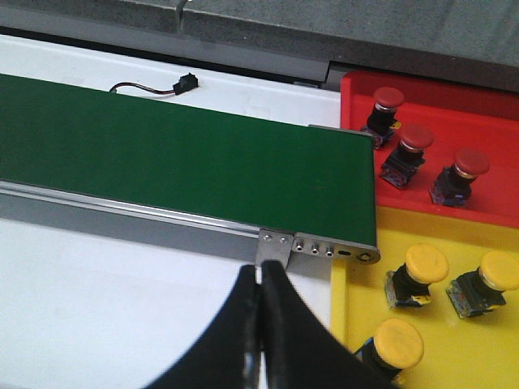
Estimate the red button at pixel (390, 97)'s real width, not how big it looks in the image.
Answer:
~3.5cm.
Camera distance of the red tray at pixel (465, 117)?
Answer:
~60.3cm.
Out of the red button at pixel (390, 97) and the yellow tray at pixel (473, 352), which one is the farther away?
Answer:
The red button.
